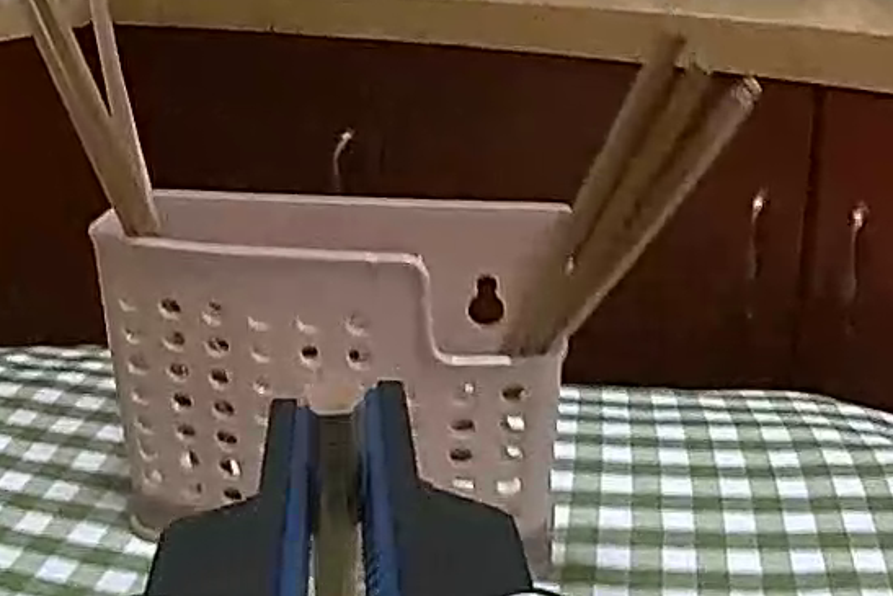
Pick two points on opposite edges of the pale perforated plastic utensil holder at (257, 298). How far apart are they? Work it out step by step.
Real size: about 17.9 cm
Edge pixels: (114, 370), (559, 387)
Size in pixels = sqrt((559 - 114)^2 + (387 - 370)^2) = 445 px
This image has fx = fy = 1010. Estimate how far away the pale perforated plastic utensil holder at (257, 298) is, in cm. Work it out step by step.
Distance = focal length * real size / size in pixels = 1010 * 17.9 / 445 = 40.6 cm
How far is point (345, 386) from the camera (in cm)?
37.3
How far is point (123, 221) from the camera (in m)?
0.39
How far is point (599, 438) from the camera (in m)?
0.50
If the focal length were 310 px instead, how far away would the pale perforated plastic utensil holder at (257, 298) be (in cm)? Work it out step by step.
Distance = focal length * real size / size in pixels = 310 * 17.9 / 445 = 12.5 cm
